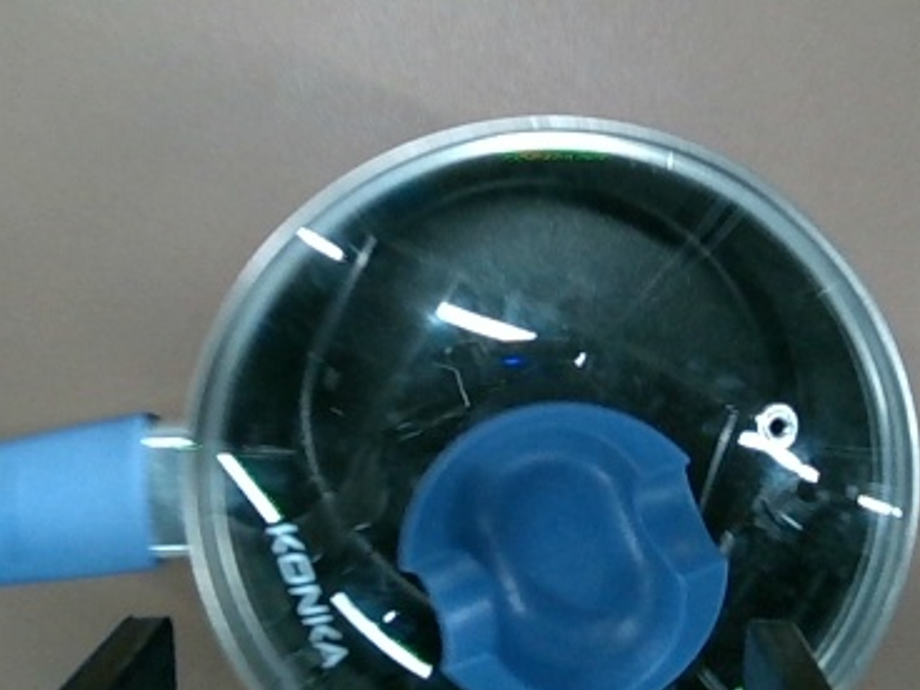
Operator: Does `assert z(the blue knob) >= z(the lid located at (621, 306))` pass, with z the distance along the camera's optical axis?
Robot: No
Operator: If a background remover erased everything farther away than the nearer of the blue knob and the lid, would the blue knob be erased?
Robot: No
